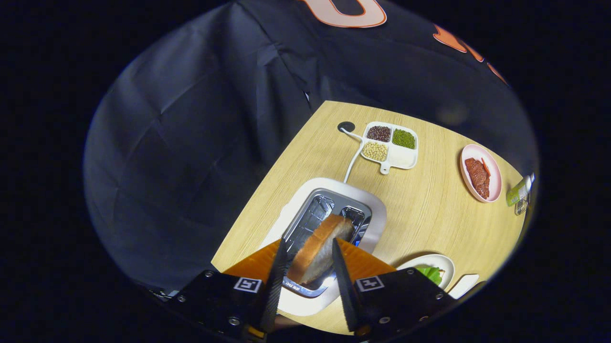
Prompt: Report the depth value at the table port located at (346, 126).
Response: 482 mm.

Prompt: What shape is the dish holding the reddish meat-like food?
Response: It is oval.

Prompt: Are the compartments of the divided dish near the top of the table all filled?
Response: No, three compartments hold food and one looks empty.

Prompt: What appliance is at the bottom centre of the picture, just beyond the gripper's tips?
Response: Toaster

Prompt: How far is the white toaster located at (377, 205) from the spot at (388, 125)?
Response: 372 mm.

